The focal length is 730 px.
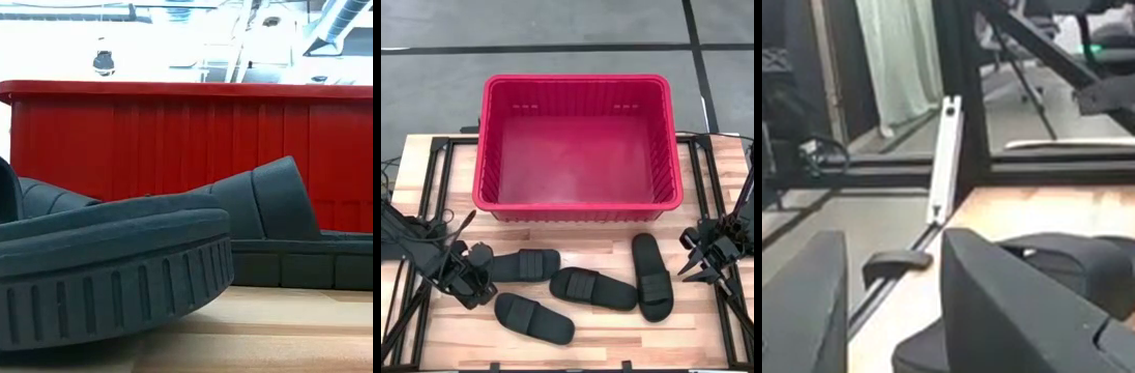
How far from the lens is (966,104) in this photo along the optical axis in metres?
0.821

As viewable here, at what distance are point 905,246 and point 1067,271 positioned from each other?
228mm

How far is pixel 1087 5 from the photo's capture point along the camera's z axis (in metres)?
0.546

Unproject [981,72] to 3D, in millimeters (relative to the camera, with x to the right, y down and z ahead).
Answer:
(36, -134, 855)

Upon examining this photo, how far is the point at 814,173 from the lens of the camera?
0.940 m

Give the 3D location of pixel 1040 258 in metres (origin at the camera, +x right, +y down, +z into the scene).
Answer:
(0.061, 0.049, 0.528)

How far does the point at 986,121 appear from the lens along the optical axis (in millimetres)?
846

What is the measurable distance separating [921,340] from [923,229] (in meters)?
0.275

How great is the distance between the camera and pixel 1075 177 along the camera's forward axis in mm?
827

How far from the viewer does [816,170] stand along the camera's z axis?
37.16 inches

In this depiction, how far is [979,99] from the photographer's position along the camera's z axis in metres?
0.833

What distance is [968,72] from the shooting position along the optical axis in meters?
0.814

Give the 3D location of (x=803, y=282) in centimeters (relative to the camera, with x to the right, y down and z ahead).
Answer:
(-1.7, 1.1, 8.3)

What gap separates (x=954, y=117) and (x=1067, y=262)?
1.088 ft

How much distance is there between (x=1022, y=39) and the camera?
795 millimetres

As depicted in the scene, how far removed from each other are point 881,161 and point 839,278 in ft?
2.826
